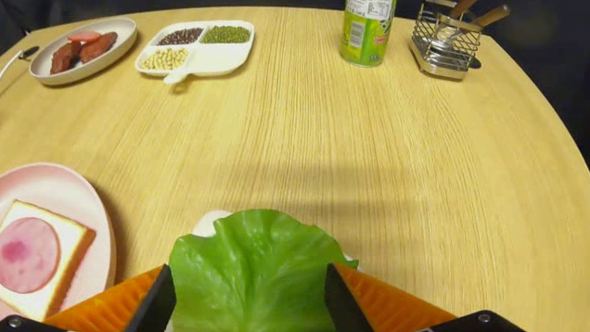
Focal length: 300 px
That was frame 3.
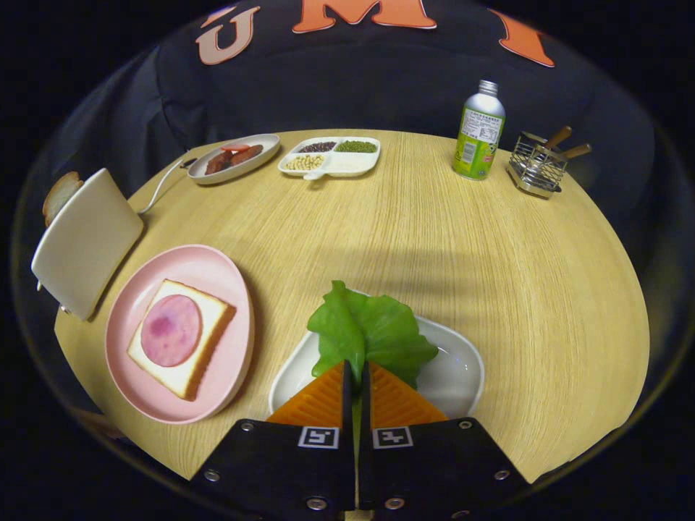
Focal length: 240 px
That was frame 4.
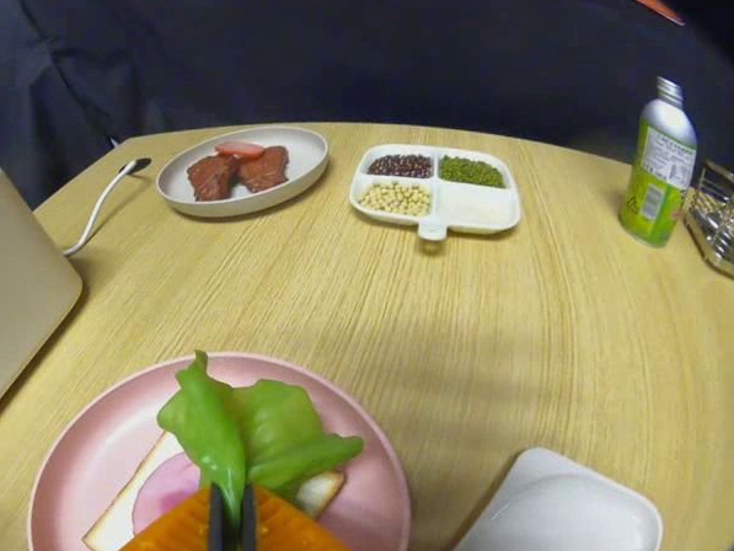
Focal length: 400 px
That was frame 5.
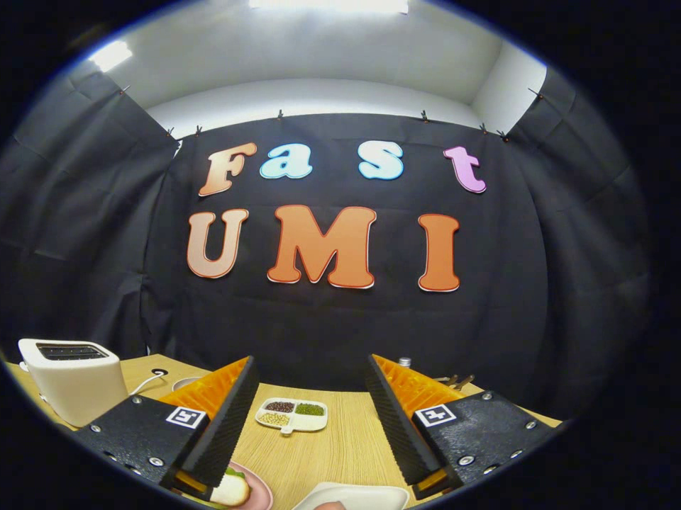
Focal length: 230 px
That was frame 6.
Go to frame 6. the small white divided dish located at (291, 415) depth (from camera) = 373mm
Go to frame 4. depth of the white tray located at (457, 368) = 144mm
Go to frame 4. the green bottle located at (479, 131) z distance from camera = 231mm
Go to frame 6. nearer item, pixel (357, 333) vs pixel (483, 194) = pixel (357, 333)
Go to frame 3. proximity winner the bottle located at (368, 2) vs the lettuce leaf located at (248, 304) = the lettuce leaf
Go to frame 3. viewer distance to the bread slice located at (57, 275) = 155mm
